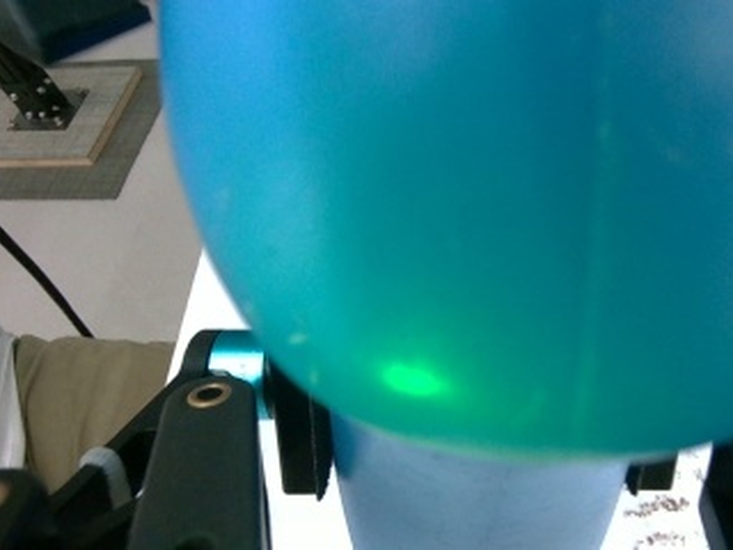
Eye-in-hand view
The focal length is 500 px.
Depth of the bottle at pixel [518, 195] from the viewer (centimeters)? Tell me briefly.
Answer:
Roughly 4.3 cm from the viewpoint.
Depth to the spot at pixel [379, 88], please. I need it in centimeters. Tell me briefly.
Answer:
It's 4.3 cm away.
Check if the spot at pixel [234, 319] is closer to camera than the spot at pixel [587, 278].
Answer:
No
